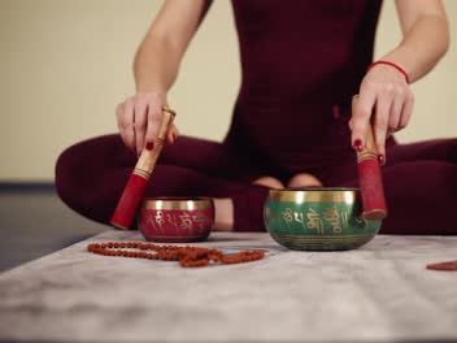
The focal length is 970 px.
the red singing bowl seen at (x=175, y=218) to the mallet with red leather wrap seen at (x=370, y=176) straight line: 0.32 m
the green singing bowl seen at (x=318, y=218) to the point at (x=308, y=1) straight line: 0.56 m
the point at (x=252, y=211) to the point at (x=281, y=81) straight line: 0.25 m
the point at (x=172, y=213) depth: 1.36 m
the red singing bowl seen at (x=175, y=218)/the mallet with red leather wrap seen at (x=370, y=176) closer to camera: the mallet with red leather wrap
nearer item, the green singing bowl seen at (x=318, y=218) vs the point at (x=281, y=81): the green singing bowl seen at (x=318, y=218)
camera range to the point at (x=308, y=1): 1.65 m
